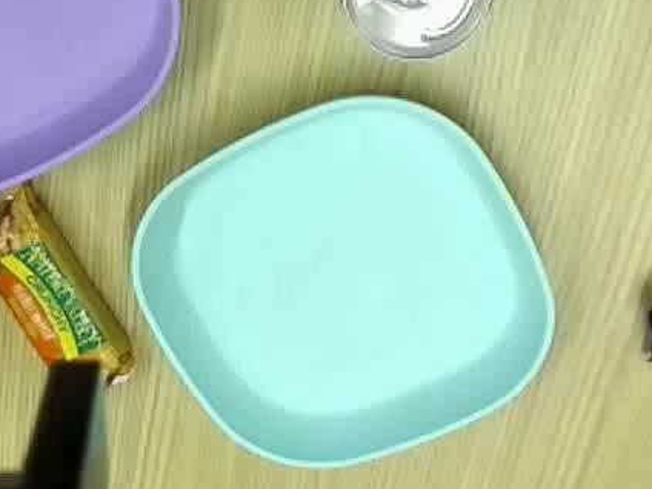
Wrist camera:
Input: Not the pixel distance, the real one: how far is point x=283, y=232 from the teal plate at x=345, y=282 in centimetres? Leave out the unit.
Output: 4.1
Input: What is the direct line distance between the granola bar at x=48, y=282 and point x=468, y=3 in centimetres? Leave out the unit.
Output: 26.0
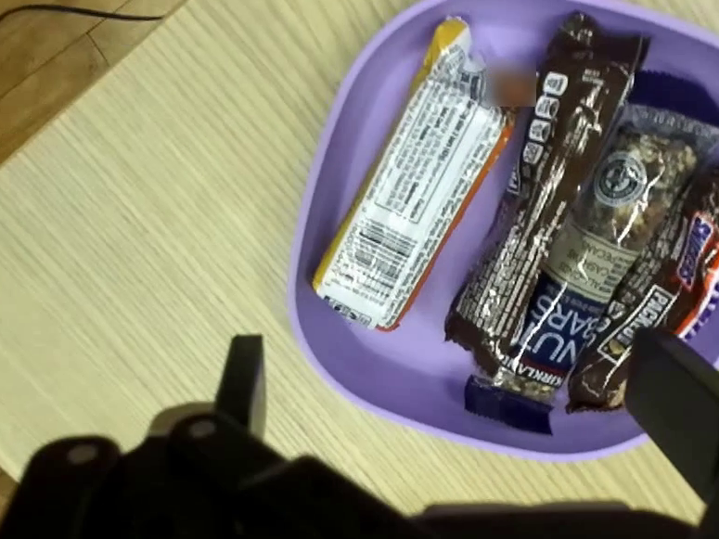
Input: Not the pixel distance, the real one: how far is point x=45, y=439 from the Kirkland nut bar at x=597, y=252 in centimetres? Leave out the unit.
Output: 28.5
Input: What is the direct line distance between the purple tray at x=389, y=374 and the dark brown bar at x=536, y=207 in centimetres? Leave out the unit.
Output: 10.6
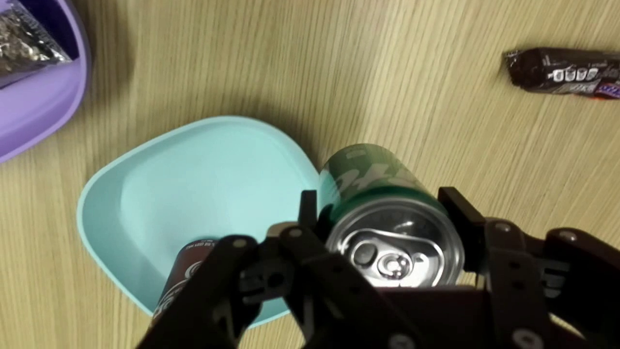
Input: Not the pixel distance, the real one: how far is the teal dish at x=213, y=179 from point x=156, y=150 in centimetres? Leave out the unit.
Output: 4.7
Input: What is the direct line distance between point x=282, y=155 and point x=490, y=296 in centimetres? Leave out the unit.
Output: 21.1
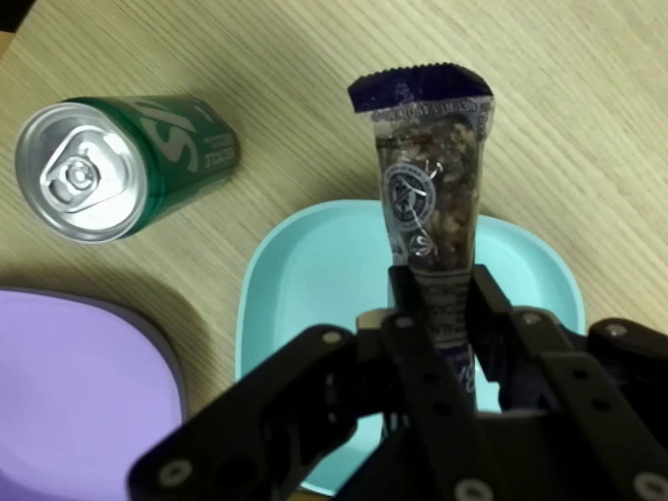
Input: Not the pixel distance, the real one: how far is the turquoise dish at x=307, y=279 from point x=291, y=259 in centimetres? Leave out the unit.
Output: 1.5
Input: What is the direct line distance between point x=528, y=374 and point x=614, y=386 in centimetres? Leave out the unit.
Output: 2.0
